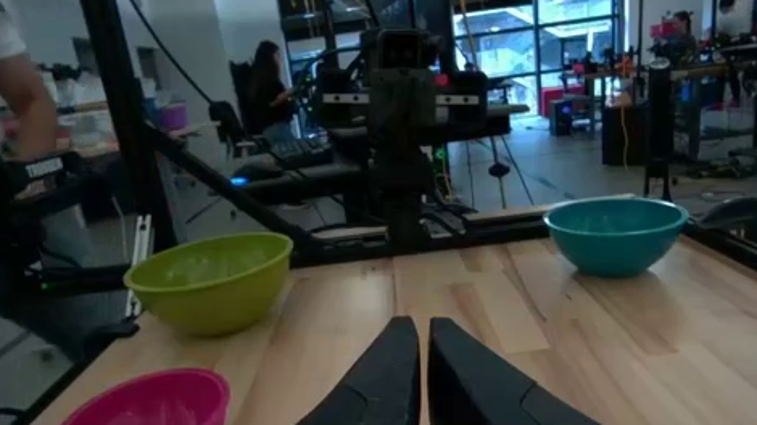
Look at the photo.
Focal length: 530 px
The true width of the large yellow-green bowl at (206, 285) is 0.149 metres.
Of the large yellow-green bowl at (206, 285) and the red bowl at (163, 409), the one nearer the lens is the red bowl.
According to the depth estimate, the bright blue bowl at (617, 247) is 0.548 metres from the camera.
